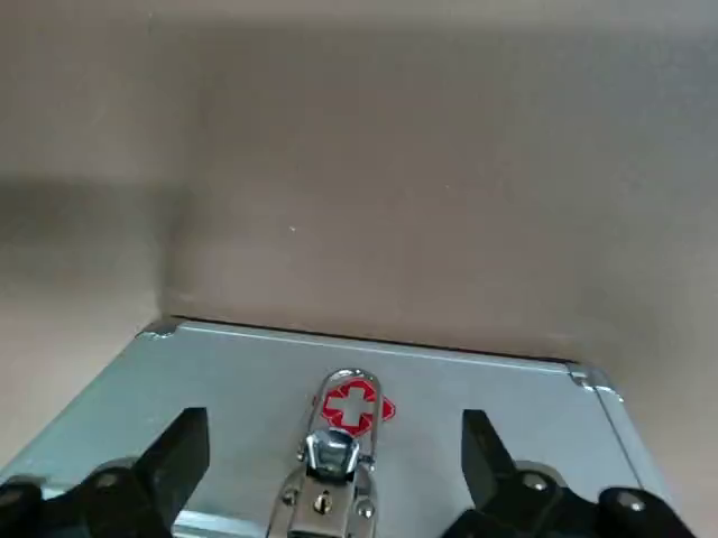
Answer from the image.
Q: How far does the camera sit from the point at <275, 369>?
A: It's 213 mm away.
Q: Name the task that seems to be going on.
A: Reaching for a metal case's latch
Q: Pick the nearer of the latch at pixel <336, 453> and the point at <226, 299>.
A: That's the latch at pixel <336, 453>.
Q: From the point at <605, 70>, how far is the point at <495, 335>?
A: That's roughly 130 mm.
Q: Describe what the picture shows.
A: Two black gripper fingers are near a silvery metal case with a metal latch and a red and white cross emblem, set against a plain brownish-grey surface.
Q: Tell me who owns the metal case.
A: Can't tell from the photo
Q: Please compare the point at <659, 360> and the point at <456, 111> and say which is nearer to the camera.
A: The point at <456, 111> is the nearer one.
